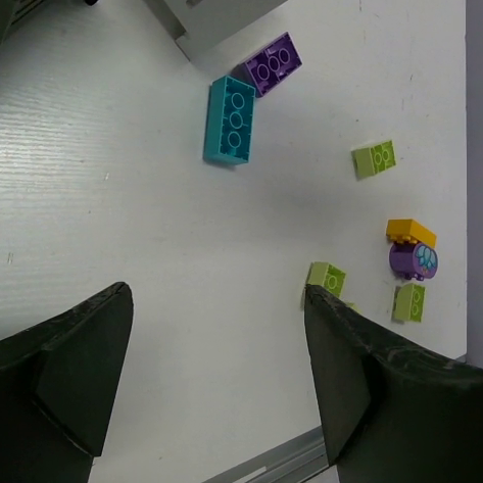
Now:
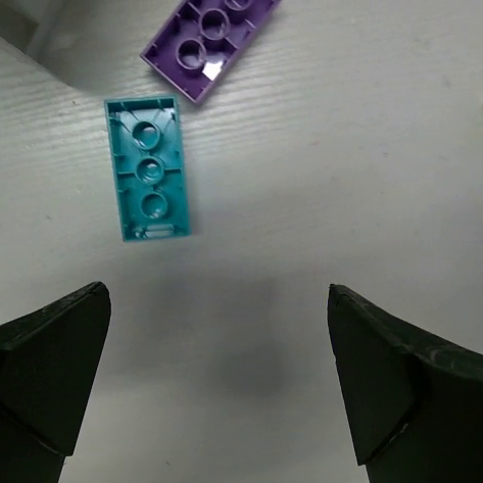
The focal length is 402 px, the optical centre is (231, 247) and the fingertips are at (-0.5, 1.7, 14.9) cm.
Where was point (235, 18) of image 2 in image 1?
[280, 66]
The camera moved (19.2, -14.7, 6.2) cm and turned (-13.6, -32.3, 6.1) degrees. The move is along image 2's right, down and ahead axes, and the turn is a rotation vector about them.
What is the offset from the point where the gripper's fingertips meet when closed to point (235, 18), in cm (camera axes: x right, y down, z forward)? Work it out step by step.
In image 1: (280, 66)
Lens distortion: small
Corrected for the turn = (280, 66) rotated by (13.6, 32.3, -6.1) degrees = (560, -170)
Disparity in x = 560 - 235 = 325 px
Pixels from centre = 560 - 231 = 329 px
Depth = (focal length × move right - pixels from centre × move ahead) / disparity = (402 × 19.2 - 329 × 6.2) / 325 = (7718.4 - 2039.8) / 325 = 5678.6 / 325 = 17.5 cm
Right of the camera = (x - centre x) × depth / focal length = (235 - 231) × 17.5 / 402 = 0.2 cm
Down from the camera = (y - centre y) × depth / focal length = (18 - 247) × 17.5 / 402 = -10.0 cm
From the fingertips = (right, down, depth) - fingertips = (0.2, -10.0, 17.5) - (-0.5, 1.7, 14.9) = (0.7, -11.7, 2.6) cm
Between the fingers? no
